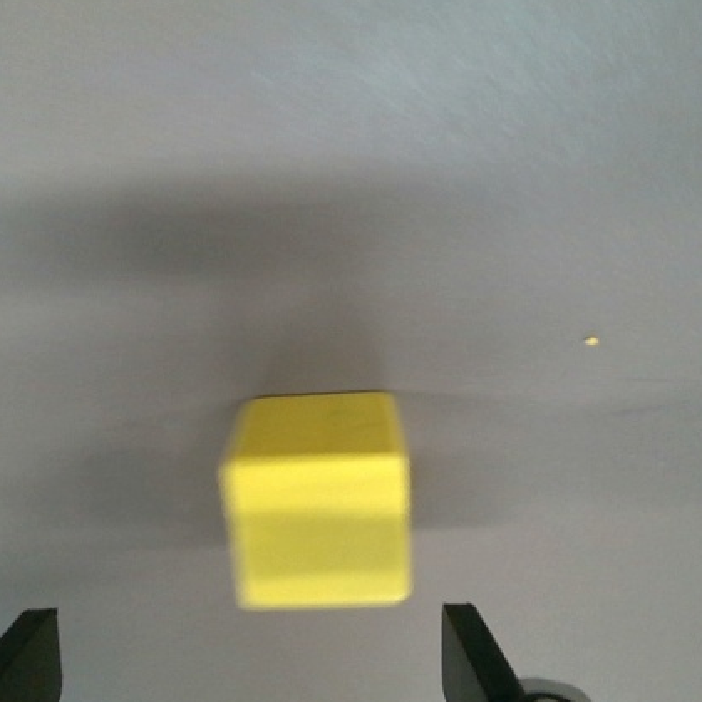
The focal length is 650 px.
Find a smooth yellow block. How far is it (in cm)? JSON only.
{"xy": [314, 474], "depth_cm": 18.3}
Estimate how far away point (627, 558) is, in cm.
23.9
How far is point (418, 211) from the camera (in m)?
0.20
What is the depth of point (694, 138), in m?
0.19
